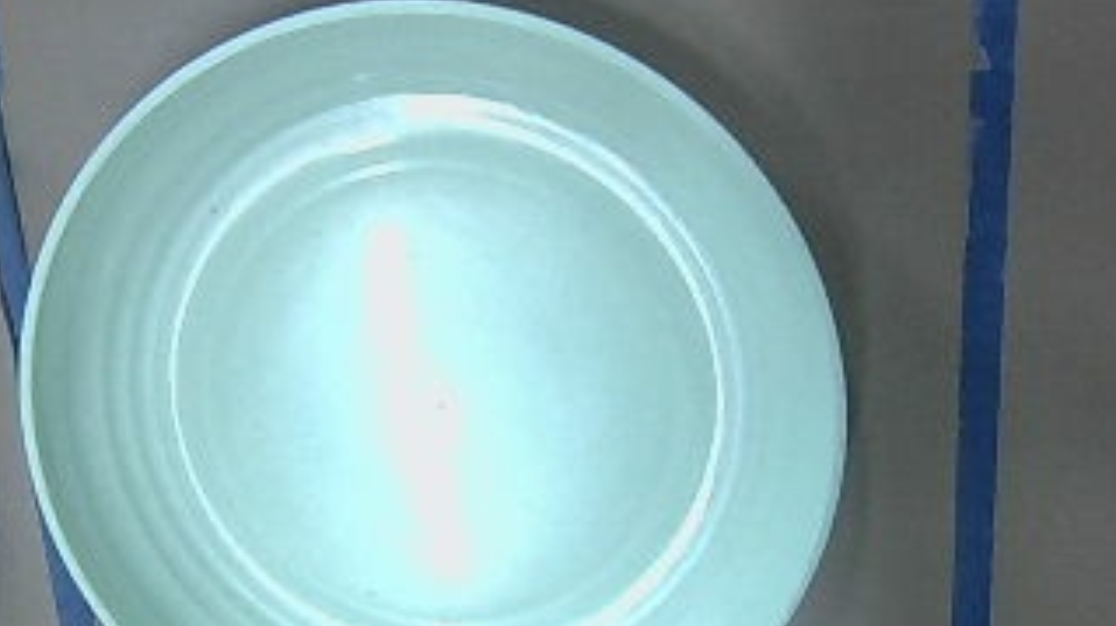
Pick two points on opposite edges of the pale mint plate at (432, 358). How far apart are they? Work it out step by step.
Real span: about 19.6 cm
Opposite edges: (22, 398), (841, 398)
Apparent span = 841 - 22 = 819 px
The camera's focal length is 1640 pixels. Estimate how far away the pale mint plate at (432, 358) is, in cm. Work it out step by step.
Depth = focal length * real span / apparent span = 1640 * 19.6 / 819 = 39.2 cm
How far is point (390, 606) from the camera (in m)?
0.425
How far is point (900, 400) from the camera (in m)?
0.402
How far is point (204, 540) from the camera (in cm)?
41.8
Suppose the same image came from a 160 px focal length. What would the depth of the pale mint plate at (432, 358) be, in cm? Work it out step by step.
Depth = focal length * real span / apparent span = 160 * 19.6 / 819 = 3.8 cm
